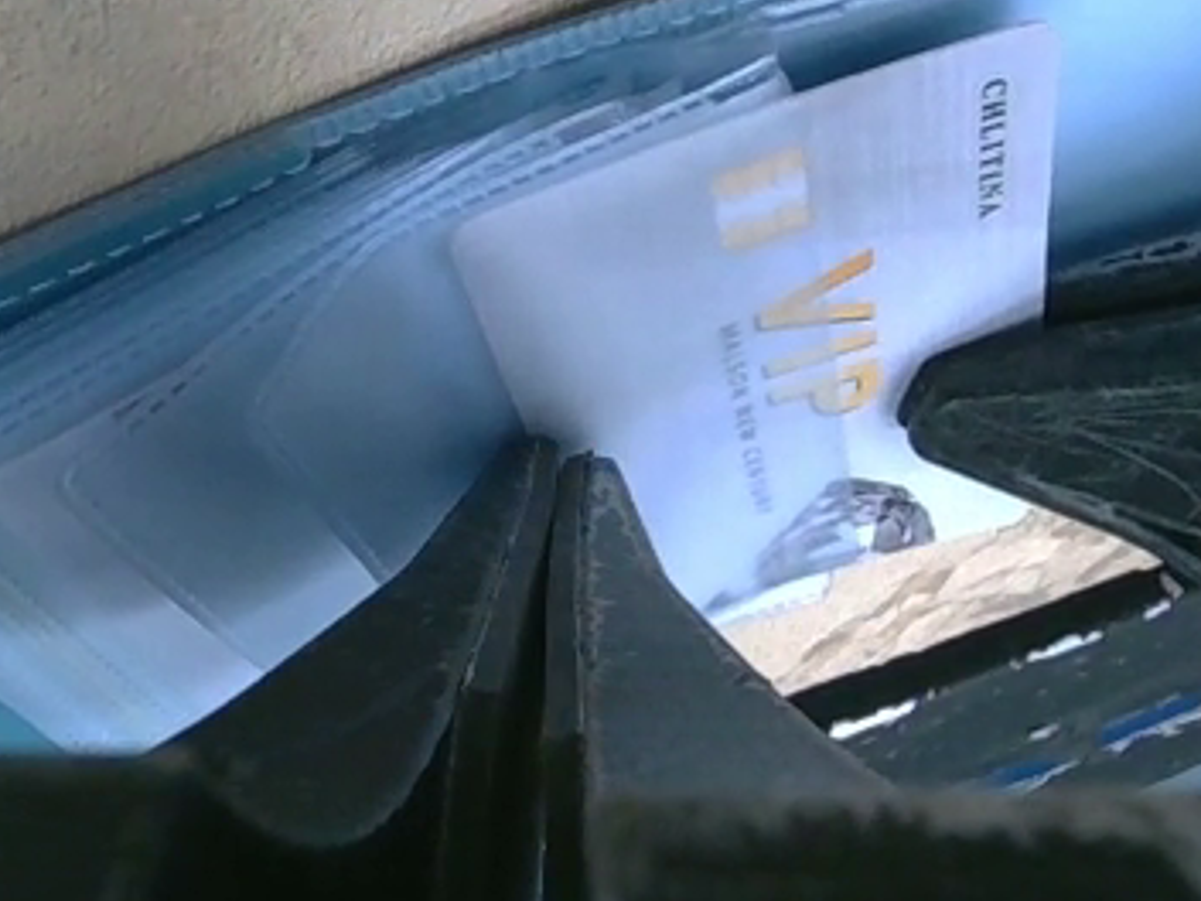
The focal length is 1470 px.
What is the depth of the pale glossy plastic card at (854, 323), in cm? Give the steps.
Actual span ≈ 5.4 cm
Endpoints: (542, 435), (1047, 255)
Span in pixels = √((1047 − 542)² + (435 − 255)²) = 536 px
Distance = focal length × actual span / span in pixels = 1470 × 5.4 / 536 = 14.8 cm
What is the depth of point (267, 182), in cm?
11.5
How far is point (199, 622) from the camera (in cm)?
14.1
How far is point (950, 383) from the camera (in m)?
0.153
